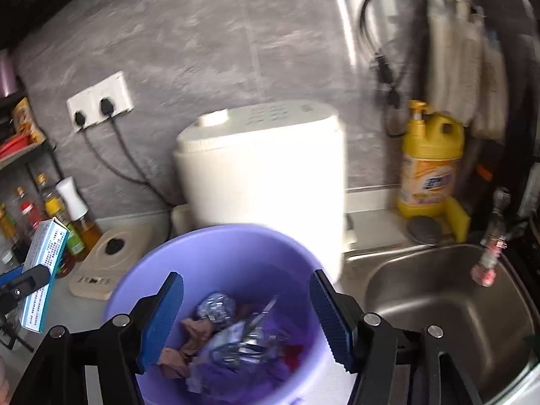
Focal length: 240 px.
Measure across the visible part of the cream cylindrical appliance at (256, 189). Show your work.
Actual span: about 18.5 cm
Endpoints: (183, 189), (346, 189)
Apparent span = 346 - 183 = 163 px
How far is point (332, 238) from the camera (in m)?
0.27
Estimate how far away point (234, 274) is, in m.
0.27
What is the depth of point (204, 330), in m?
0.25
